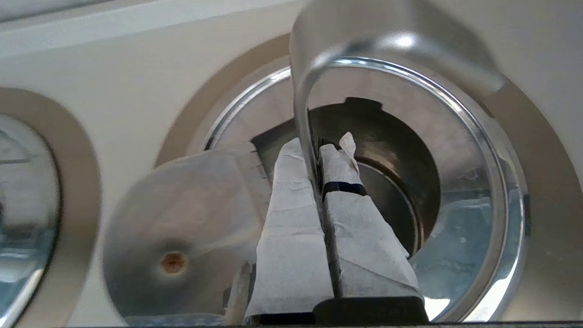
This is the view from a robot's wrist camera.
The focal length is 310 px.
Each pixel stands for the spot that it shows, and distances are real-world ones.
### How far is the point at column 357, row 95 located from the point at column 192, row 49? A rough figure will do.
16 cm

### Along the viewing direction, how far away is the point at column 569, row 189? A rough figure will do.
21 cm

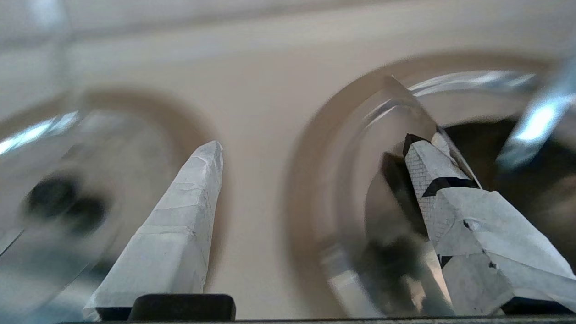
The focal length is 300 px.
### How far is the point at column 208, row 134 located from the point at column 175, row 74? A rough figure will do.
9 cm

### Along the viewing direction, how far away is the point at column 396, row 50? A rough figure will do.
26 cm

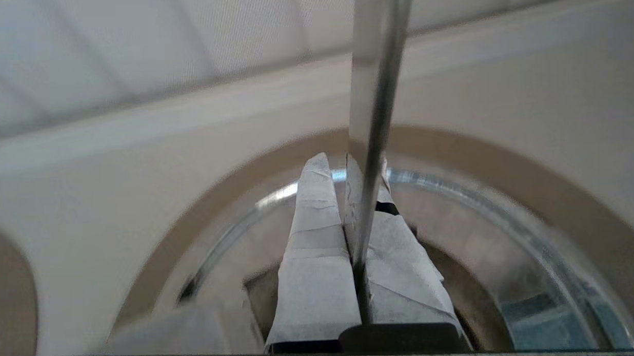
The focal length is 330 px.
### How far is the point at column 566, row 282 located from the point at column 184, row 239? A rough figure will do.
22 cm

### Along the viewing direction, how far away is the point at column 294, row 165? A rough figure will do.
24 cm

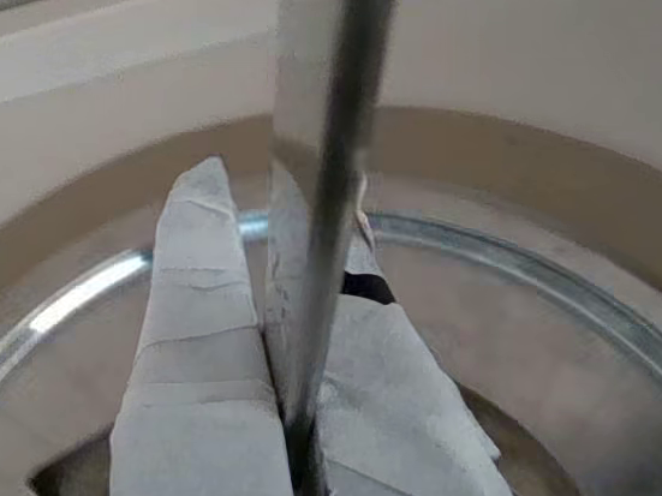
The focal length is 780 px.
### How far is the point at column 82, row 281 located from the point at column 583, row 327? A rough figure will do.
14 cm

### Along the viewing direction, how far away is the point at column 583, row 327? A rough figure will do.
22 cm

